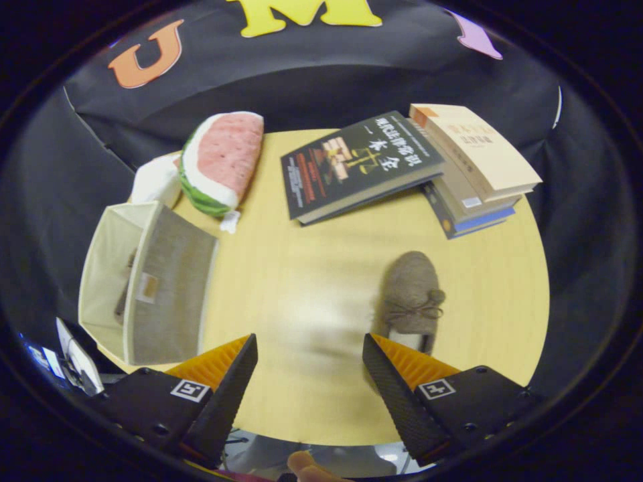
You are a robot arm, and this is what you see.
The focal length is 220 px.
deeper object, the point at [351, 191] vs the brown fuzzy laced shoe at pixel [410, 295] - The point at [351, 191]
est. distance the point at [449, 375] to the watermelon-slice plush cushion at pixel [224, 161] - 428 millimeters
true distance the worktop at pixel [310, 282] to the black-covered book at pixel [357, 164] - 224 millimeters
